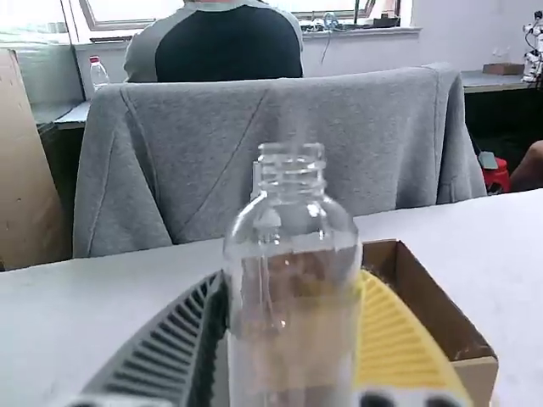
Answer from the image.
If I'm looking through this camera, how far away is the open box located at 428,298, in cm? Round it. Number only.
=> 32
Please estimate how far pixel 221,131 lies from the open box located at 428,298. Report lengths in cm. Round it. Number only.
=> 28
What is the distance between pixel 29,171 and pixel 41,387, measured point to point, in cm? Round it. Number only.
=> 95
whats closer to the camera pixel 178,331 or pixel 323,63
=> pixel 178,331
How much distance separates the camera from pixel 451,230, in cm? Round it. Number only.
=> 50
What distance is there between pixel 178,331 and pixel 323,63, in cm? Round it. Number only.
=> 215
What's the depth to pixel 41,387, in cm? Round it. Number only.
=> 31
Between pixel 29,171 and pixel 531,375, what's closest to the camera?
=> pixel 531,375
